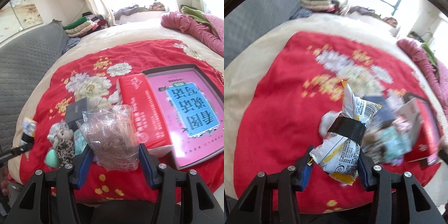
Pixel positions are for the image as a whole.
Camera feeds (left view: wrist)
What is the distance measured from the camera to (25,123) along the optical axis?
198 millimetres

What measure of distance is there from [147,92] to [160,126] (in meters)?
0.078

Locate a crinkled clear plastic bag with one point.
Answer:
(112, 136)

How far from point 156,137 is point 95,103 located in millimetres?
244

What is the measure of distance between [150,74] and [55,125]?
1.150 feet

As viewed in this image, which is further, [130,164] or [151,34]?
[151,34]

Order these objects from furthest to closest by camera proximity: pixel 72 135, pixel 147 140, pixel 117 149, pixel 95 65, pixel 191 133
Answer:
pixel 95 65, pixel 72 135, pixel 191 133, pixel 147 140, pixel 117 149

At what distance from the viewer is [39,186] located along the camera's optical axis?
4.5 cm

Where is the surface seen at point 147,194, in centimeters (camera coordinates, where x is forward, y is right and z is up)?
(16.2, 7.2, -17.0)

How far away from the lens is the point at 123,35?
80.0 centimetres

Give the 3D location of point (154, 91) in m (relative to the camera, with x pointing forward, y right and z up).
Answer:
(0.297, 0.127, 0.065)

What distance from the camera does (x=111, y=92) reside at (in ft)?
1.160

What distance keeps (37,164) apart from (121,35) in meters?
1.104

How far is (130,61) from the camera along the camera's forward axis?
1.452 ft

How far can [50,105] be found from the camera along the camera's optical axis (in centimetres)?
42.3

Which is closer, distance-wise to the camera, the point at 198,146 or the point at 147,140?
the point at 147,140

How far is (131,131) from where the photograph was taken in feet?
0.322

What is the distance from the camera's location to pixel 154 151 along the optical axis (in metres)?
0.146
